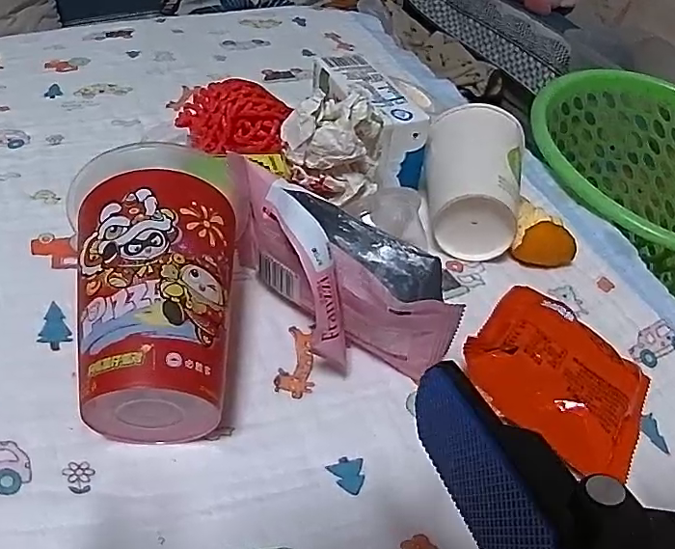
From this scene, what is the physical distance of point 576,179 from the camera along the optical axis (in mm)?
423

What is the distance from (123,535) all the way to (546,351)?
20.4 centimetres

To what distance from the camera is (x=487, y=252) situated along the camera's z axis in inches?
14.27

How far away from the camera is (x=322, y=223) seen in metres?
0.257

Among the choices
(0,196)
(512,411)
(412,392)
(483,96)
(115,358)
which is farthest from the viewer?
(483,96)

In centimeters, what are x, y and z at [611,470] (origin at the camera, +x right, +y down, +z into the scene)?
(13.1, 9.0, 24.3)

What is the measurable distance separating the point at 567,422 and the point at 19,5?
4.014 ft

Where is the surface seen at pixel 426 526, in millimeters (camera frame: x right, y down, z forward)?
(43, 105, 234)

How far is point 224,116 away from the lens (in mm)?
370

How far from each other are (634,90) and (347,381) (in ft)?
1.575

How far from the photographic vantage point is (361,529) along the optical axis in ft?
0.751

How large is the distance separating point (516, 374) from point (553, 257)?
0.419 ft

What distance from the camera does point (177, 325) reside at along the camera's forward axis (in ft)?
0.713

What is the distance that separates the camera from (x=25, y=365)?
256mm

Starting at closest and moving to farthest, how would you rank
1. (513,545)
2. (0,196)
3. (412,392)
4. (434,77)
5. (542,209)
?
(513,545) → (412,392) → (0,196) → (542,209) → (434,77)

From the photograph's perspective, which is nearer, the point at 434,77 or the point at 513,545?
the point at 513,545

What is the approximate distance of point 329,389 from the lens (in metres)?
0.280

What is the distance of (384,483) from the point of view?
0.246 metres

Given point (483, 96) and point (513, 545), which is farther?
point (483, 96)

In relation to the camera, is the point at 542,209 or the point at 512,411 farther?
the point at 542,209

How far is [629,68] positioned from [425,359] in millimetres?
1132

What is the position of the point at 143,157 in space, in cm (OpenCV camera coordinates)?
(-8.7, -5.2, 25.3)

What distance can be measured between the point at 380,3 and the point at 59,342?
1.207m
